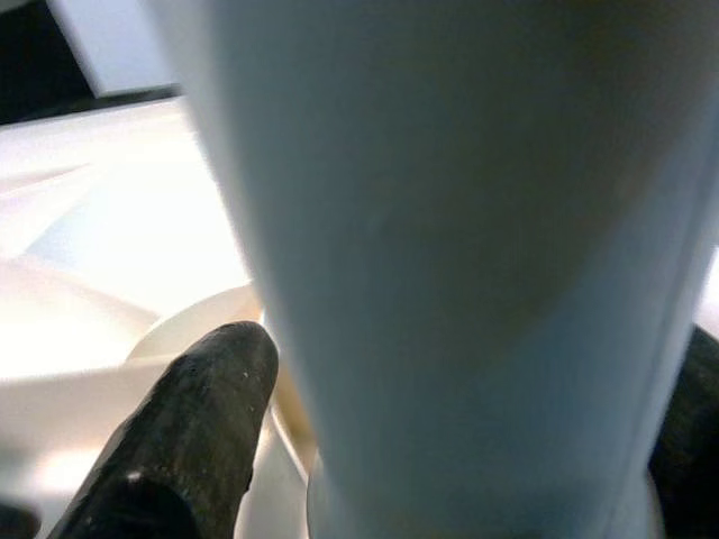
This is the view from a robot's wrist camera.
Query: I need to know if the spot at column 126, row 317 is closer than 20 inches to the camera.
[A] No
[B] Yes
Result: B
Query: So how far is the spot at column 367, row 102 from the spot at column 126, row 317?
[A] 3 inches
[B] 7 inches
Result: B
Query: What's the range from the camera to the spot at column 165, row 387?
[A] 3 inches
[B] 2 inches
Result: A
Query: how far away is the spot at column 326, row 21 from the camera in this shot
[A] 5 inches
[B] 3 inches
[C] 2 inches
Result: B
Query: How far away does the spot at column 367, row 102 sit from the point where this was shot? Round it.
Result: 3 inches
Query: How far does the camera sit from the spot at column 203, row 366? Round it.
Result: 3 inches
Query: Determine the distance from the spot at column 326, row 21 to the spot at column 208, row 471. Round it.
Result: 3 inches
